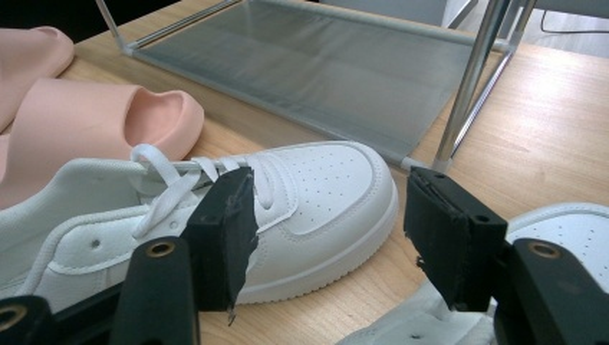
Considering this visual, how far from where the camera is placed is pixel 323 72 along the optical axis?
388 mm

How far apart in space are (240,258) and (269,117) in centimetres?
27.3

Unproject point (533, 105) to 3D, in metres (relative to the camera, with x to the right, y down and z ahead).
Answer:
(0.238, -0.069, 0.321)

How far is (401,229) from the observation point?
0.234 m

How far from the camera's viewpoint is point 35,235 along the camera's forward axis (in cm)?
18.8

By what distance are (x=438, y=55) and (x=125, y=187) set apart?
38.3 cm

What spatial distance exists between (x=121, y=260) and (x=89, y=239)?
1.5cm

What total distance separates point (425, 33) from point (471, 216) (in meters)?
0.439

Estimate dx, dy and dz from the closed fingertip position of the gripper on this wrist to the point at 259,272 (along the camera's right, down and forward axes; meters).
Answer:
(-0.034, 0.050, 0.064)

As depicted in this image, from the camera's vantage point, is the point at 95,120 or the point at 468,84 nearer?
the point at 468,84

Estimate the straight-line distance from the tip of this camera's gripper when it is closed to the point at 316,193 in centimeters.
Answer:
7.3

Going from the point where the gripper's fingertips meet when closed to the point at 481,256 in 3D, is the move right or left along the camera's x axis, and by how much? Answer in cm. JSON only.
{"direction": "right", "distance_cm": 3.2}

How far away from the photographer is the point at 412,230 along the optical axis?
0.097 m

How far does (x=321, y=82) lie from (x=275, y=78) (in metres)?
0.059

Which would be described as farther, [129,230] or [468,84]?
[468,84]

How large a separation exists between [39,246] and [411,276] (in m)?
0.241

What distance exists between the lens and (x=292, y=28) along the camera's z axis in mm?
485

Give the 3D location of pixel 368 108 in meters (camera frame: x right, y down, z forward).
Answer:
(0.069, -0.068, 0.333)

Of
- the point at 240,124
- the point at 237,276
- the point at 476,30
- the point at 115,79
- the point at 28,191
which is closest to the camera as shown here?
the point at 237,276

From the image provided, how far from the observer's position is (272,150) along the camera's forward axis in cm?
21.7

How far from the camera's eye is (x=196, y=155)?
1.005 ft

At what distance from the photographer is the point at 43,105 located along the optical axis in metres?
0.246

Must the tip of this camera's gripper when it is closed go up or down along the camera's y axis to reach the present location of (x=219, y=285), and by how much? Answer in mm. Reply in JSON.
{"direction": "down", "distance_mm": 19}

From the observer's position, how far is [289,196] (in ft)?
0.585

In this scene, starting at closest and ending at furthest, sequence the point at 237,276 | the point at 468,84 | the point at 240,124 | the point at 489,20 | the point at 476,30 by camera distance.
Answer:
the point at 237,276, the point at 489,20, the point at 468,84, the point at 240,124, the point at 476,30

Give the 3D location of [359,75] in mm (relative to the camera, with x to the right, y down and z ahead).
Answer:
(68, -117, 378)
